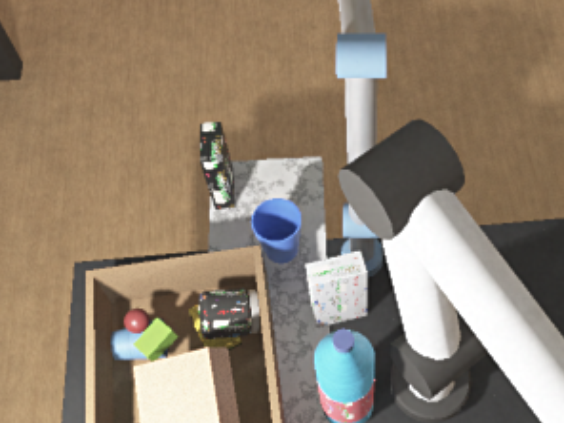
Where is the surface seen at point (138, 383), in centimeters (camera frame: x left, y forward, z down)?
(22.3, 131.7, 26.8)

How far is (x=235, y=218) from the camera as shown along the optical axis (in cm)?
160.9

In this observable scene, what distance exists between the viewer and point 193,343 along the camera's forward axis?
149.1 centimetres

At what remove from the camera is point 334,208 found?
2.618m

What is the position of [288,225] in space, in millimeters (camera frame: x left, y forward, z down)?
(-13, 1548, 26)

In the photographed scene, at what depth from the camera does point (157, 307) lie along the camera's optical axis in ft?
5.021

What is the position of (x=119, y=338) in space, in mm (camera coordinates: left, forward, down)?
(277, 1443, 216)

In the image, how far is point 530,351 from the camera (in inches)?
36.81

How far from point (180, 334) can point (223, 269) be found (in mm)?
143

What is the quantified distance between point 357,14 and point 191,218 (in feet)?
5.299

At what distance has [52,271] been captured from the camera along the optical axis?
102.30 inches

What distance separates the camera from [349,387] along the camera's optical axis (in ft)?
3.919

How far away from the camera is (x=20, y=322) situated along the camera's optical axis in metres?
2.525

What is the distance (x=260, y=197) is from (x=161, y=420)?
1.653 ft

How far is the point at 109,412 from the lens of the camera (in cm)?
141.9

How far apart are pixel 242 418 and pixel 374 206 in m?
0.608
